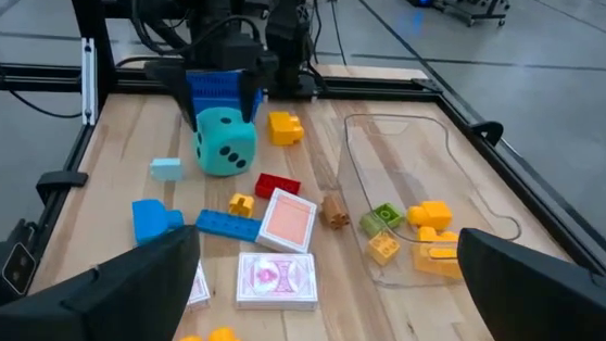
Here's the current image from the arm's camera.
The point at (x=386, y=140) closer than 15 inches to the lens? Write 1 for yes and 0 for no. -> 0
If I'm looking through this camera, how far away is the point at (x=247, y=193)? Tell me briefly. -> Depth: 21.1 inches.
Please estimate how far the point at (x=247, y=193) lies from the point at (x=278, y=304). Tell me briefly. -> Roughly 7.5 inches.
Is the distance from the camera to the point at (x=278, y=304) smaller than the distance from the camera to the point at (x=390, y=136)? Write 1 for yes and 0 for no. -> 1
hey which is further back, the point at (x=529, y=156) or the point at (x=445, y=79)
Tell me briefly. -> It would be the point at (x=445, y=79).
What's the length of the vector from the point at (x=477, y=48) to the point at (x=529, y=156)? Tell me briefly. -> Around 77.0 inches, point to point.
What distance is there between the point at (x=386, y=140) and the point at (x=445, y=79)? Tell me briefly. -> Best guess: 115.3 inches.
